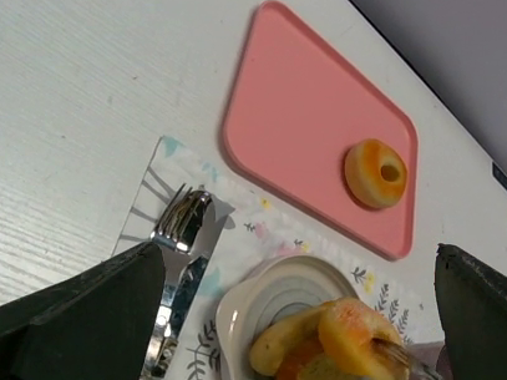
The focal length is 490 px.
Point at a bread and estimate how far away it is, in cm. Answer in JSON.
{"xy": [375, 171], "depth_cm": 57.0}
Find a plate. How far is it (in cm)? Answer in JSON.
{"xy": [287, 285], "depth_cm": 46.7}
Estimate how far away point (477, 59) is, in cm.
76.8
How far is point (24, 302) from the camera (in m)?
0.10
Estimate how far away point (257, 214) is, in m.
0.47
